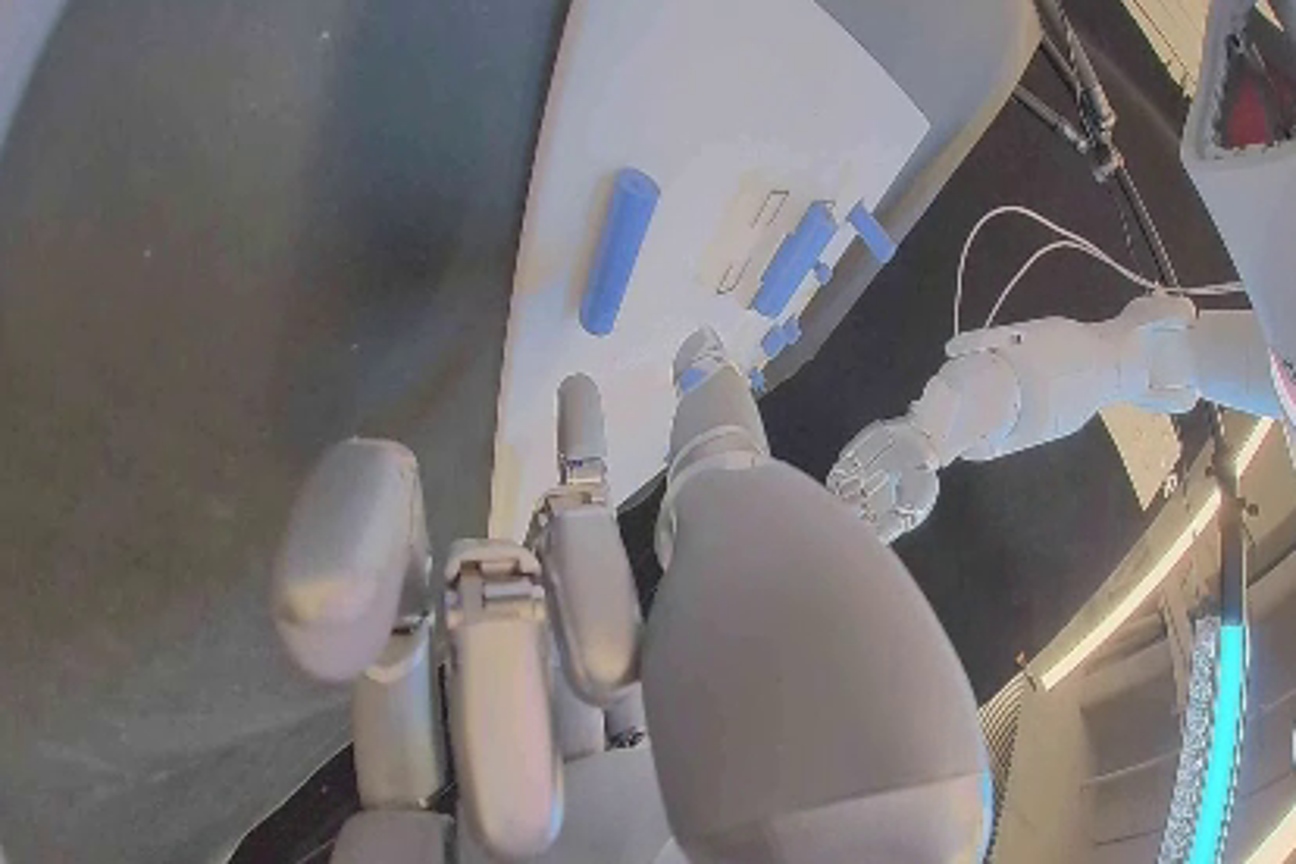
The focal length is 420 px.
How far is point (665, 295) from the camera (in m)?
0.192
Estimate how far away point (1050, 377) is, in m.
0.319
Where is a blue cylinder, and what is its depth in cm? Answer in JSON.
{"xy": [633, 198], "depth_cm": 11.0}
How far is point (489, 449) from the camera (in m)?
0.178
